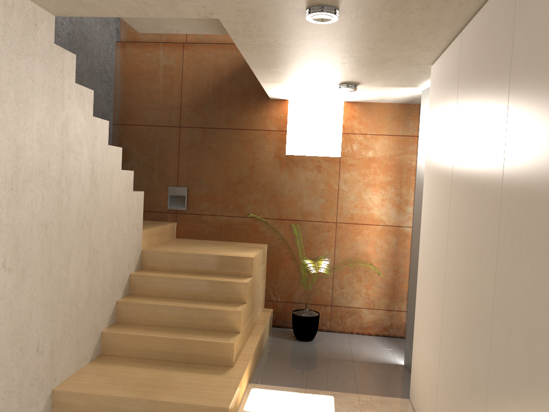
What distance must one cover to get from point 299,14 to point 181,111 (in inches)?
117

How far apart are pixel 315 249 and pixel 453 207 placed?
105 inches

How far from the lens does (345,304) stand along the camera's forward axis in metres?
5.22

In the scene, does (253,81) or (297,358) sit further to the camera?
(253,81)

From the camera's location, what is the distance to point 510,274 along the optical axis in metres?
1.80

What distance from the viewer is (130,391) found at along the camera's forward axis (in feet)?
10.1

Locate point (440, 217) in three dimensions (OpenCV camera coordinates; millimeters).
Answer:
(1027, 71, 2944)

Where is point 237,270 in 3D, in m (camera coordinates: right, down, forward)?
(-0.33, 0.58, 4.31)

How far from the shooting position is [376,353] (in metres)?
4.65

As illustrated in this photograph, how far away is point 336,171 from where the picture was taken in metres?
5.17

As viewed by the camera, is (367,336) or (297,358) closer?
(297,358)

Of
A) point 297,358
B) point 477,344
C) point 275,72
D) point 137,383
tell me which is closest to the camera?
point 477,344

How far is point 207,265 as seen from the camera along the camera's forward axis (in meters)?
4.34

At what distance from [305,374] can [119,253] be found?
186cm

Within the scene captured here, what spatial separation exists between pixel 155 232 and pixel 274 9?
9.23 feet

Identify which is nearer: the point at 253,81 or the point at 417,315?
the point at 417,315

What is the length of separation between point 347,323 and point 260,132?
2.30 m

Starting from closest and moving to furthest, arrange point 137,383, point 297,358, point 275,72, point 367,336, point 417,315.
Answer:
1. point 137,383
2. point 417,315
3. point 275,72
4. point 297,358
5. point 367,336

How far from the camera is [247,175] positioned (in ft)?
17.3

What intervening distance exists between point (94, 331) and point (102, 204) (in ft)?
3.15

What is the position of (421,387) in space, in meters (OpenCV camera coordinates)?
(0.99, 1.22, 3.20)

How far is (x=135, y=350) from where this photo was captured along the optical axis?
12.0 feet

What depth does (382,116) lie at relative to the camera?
16.7 feet
